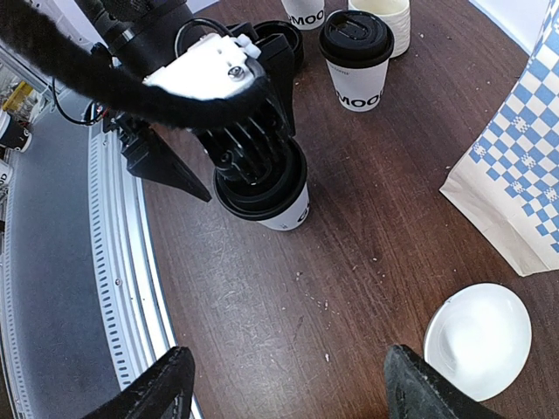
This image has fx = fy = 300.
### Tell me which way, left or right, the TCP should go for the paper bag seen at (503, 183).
Compared with the jaws, the paper bag seen at (503, 183) is off to the right.

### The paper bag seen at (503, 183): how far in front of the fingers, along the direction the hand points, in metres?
The gripper's remaining advance to be level with the paper bag seen at (503, 183) is 0.139 metres.

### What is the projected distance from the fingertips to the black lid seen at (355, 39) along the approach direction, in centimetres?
The fingertips would draw even with the black lid seen at (355, 39) after a forward move of 26.7 centimetres.

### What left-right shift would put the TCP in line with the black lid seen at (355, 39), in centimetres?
Seen from the wrist camera, the black lid seen at (355, 39) is offset from the fingertips by 7.5 centimetres to the right.

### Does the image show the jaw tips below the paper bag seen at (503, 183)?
Yes.

